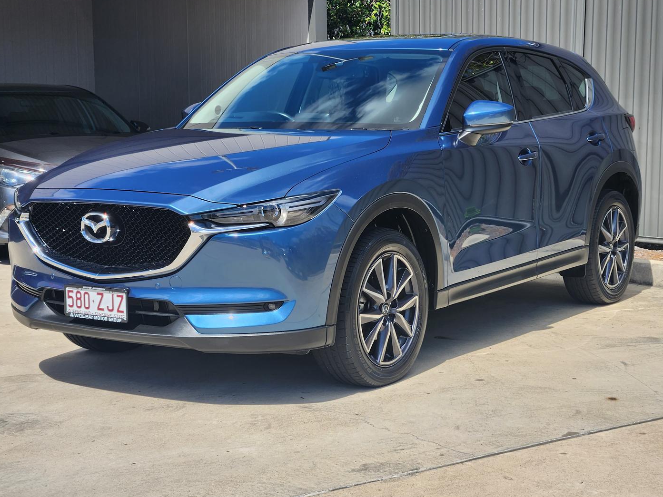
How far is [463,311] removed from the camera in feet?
21.6

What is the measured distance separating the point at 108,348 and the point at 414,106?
2199mm

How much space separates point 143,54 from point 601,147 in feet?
35.8

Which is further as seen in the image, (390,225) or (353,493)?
(390,225)

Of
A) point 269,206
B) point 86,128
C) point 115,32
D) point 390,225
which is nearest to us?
point 269,206

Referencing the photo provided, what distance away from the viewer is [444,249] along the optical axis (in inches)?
195

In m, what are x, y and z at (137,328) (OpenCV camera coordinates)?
(-0.88, 0.36, 4.30)

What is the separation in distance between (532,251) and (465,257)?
73 centimetres

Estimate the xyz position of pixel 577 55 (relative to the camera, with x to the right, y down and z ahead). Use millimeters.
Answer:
(1739, -1365, 6734)

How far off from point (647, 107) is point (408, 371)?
179 inches

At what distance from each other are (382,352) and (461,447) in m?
0.87

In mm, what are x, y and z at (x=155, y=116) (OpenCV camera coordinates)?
(-2844, -2135, 15424)

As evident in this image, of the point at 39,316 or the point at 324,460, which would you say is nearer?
the point at 324,460

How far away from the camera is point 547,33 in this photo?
900cm

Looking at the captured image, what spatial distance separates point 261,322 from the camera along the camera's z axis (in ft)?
13.6

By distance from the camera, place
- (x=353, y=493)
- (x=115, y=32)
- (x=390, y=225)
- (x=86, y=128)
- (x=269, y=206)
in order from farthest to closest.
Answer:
(x=115, y=32), (x=86, y=128), (x=390, y=225), (x=269, y=206), (x=353, y=493)

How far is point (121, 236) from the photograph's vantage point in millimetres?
4277

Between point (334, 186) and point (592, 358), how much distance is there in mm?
2007

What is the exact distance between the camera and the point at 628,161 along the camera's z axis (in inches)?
260

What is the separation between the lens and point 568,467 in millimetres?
3667

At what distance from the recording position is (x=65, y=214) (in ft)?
14.7

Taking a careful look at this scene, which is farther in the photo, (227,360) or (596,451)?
(227,360)

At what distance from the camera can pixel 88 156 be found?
16.1ft
